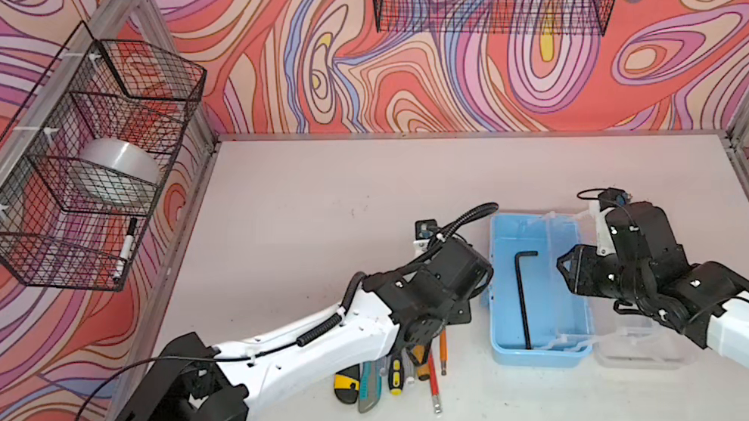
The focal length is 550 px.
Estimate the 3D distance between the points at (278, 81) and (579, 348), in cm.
80.1
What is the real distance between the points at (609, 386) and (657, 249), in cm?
36.3
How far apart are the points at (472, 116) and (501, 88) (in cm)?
9.8
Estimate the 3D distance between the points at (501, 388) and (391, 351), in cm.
35.9
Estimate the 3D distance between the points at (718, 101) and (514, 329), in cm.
71.3
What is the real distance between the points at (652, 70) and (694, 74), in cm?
9.4
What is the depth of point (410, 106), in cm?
122.4
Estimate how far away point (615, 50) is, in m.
1.134
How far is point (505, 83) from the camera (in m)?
1.185
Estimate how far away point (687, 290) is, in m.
0.577
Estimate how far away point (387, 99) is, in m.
1.213
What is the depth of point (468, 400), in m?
0.865
